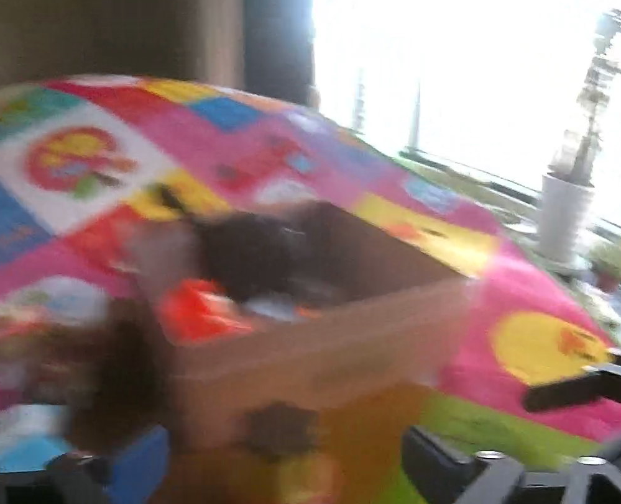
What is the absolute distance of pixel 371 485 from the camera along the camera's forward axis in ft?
0.71

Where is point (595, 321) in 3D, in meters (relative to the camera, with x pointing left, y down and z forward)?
(-0.284, 0.058, 0.398)

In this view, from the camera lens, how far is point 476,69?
2.52 meters

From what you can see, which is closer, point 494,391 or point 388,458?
point 388,458

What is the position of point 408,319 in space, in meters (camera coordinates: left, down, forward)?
(-0.059, 0.040, 0.275)

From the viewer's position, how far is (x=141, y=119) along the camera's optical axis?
61.4cm

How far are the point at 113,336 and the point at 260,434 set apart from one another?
19.2 cm

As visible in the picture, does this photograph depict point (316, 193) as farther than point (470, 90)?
No

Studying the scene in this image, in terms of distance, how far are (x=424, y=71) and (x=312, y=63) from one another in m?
1.73

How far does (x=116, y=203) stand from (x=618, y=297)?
1.94 metres

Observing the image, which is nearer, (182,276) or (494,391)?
(494,391)

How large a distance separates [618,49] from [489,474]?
2203mm

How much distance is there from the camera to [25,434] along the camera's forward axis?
16.8 centimetres

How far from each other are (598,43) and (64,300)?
7.235 feet

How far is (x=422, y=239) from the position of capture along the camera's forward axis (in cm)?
57.3

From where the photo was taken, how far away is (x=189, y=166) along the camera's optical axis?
58.6 centimetres

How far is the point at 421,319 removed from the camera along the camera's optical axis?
0.28 meters

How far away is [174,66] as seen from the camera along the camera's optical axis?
115.2 centimetres

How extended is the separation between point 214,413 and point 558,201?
73.73 inches

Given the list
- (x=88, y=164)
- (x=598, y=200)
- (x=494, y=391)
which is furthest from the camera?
(x=598, y=200)

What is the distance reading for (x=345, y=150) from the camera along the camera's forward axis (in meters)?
0.73

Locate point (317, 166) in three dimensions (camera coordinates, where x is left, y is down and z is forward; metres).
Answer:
(-0.011, -0.126, 0.676)

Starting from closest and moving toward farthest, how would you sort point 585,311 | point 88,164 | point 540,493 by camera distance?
point 540,493 < point 585,311 < point 88,164
